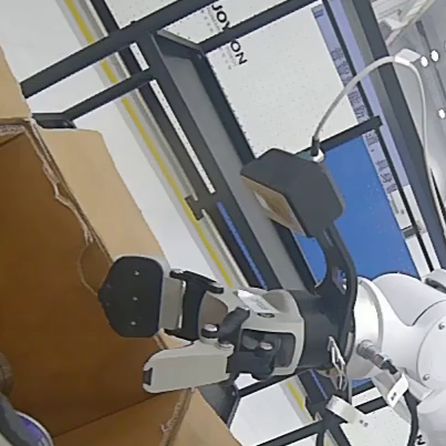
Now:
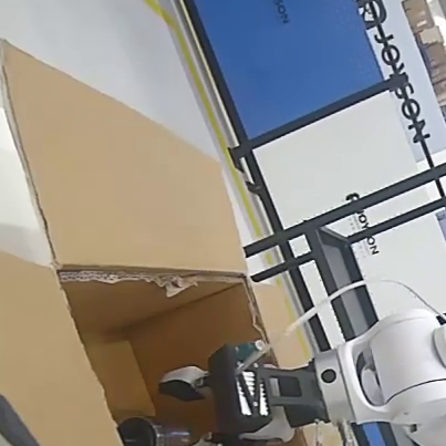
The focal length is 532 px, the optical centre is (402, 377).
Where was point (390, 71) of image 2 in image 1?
out of view
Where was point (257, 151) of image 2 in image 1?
out of view
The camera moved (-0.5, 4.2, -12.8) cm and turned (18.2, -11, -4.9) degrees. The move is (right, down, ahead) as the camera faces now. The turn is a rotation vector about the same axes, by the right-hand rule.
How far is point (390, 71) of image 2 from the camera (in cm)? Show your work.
Same point in image 1: out of view, so can't triangulate
Depth by eye ≈ 312.9 cm
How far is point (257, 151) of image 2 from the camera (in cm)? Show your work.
Same point in image 1: out of view, so can't triangulate
Depth by eye ≈ 320.1 cm
